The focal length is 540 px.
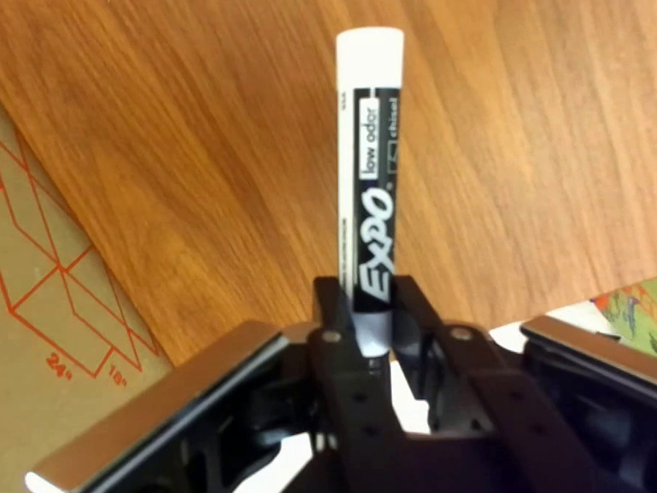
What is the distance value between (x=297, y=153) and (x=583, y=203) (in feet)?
0.453

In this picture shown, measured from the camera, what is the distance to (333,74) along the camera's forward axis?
248 mm

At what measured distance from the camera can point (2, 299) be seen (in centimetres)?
21.8

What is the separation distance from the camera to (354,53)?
0.150 m

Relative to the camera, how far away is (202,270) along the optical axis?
11.44 inches

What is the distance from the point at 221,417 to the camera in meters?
0.108

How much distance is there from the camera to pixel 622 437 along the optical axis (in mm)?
117

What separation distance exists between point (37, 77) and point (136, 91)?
0.162ft

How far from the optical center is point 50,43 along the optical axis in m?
0.245

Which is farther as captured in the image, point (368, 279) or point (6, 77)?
point (6, 77)

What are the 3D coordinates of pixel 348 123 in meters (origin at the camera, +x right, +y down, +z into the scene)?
(0.005, -0.035, 0.155)

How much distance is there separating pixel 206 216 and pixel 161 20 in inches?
3.75

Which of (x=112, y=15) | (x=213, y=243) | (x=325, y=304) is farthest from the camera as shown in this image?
(x=213, y=243)

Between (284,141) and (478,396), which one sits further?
(284,141)

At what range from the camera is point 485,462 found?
91mm

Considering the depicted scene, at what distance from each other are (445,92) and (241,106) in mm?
94

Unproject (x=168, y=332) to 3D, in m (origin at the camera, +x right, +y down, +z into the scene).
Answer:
(-0.094, 0.050, 0.308)

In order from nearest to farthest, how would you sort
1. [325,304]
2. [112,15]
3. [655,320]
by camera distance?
[325,304] → [112,15] → [655,320]

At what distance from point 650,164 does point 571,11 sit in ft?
0.260

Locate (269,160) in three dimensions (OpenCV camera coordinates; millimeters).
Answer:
(-29, -42, 265)

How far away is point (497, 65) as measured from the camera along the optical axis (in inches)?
9.66

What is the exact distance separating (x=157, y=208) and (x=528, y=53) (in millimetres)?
190

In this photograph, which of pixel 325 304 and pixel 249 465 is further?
pixel 325 304
